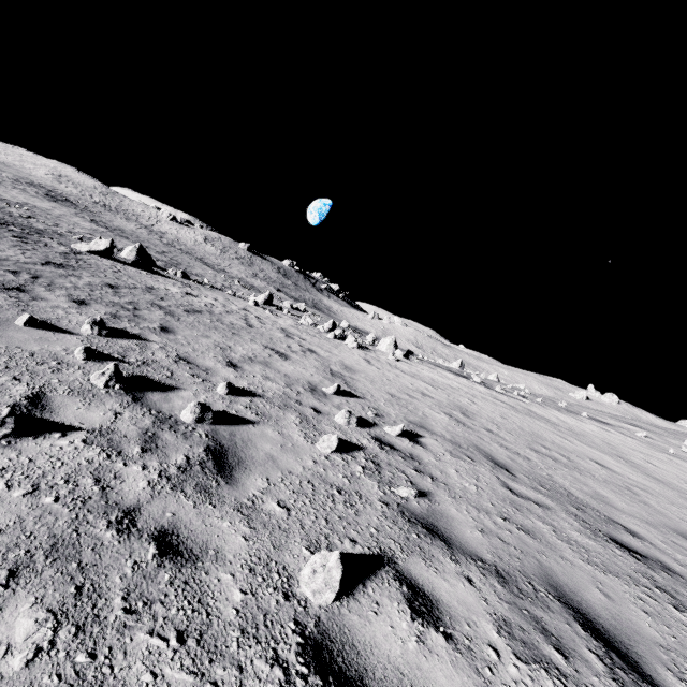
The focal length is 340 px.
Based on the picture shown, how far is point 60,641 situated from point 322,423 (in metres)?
4.39

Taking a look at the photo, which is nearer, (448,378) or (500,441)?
(500,441)

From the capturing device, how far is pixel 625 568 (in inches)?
187

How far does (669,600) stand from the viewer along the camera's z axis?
4.35 m

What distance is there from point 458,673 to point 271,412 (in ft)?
13.1

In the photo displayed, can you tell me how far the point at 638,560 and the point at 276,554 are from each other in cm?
572

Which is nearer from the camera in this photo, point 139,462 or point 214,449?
point 139,462

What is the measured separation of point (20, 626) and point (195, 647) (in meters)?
0.86

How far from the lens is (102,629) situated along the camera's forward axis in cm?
183

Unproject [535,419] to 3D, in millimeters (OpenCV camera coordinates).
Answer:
(7844, 3098, 14062)

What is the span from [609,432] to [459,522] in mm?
16557

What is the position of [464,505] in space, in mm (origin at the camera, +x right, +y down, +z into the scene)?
(1706, 2282, 4852)

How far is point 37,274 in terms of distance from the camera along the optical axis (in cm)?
942

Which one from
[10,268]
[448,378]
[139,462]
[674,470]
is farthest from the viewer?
[448,378]

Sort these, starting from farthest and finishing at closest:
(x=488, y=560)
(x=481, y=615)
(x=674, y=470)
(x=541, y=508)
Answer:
(x=674, y=470) > (x=541, y=508) > (x=488, y=560) > (x=481, y=615)

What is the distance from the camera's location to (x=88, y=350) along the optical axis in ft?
17.0

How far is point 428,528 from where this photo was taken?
394 cm

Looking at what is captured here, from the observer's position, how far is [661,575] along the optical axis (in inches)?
195

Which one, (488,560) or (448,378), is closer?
(488,560)

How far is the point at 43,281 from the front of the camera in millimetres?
8852

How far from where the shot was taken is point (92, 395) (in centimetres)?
415

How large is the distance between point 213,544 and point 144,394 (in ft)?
9.10

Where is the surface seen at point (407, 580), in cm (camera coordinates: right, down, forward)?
(56, 208, 302)
